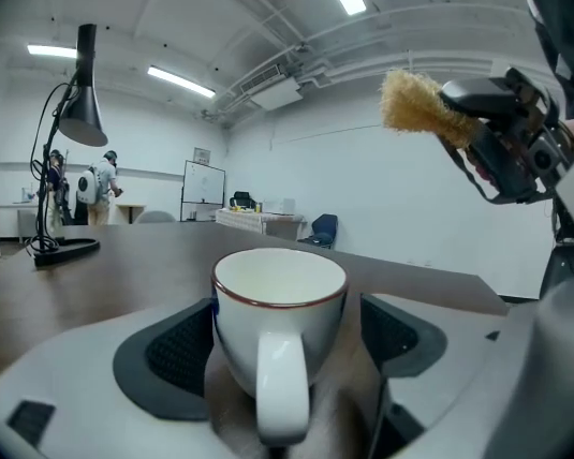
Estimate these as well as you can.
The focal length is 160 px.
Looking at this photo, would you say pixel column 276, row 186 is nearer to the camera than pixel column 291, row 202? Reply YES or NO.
NO
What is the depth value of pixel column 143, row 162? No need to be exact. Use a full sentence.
The distance between the lens and pixel column 143, row 162 is 259 cm.
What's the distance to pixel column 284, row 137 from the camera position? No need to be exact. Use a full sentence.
The photo places pixel column 284, row 137 at a depth of 283 cm.
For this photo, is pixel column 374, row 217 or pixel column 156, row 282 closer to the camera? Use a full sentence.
Measured from the camera, the closer of pixel column 374, row 217 and pixel column 156, row 282 is pixel column 156, row 282.
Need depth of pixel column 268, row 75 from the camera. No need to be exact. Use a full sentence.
By my estimate, pixel column 268, row 75 is 188 cm from the camera.
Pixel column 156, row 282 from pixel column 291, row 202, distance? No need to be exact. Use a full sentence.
Measured in 3D, the distance from pixel column 156, row 282 to pixel column 291, row 202 is 230 cm.
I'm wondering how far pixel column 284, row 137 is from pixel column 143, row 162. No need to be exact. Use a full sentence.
The actual distance between pixel column 143, row 162 and pixel column 284, row 137 is close to 303 cm.
